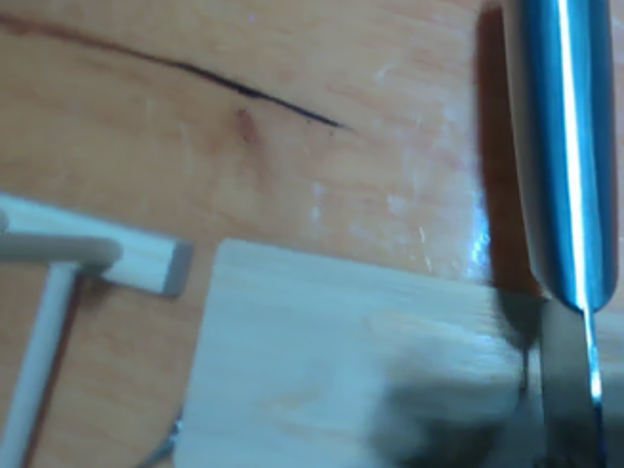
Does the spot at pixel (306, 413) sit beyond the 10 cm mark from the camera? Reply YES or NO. YES.
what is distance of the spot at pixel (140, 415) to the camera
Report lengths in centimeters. I'd estimate 32.5 cm.
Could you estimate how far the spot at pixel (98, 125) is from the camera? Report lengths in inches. Approximately 13.2 in.
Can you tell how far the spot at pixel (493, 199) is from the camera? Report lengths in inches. About 12.0 in from the camera.
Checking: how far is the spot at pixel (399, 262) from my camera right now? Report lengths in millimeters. 311 mm from the camera.
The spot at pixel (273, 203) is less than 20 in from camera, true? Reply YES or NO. YES.
